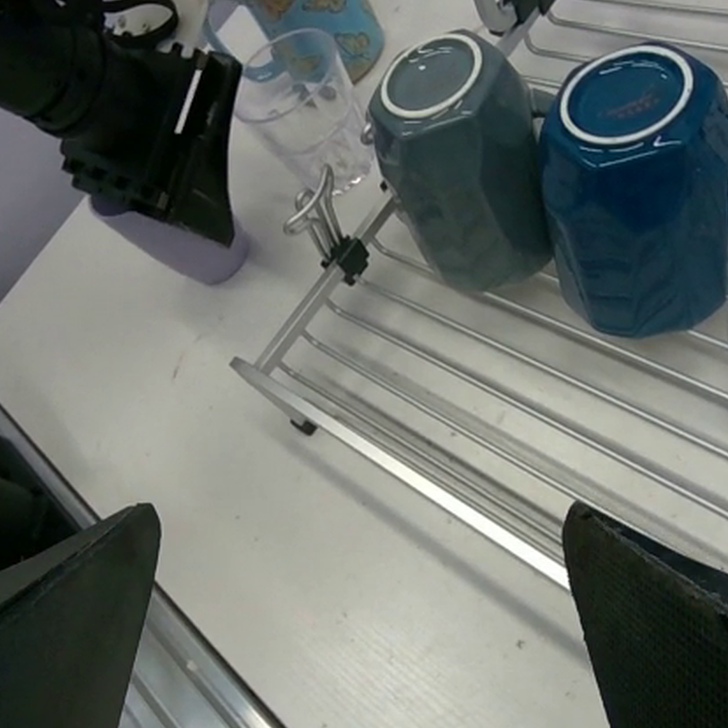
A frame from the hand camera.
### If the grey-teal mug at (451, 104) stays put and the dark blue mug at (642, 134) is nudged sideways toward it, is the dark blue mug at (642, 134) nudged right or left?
left

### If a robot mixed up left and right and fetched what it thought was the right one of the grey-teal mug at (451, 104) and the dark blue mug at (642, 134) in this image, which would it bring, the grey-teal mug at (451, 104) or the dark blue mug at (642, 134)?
the grey-teal mug

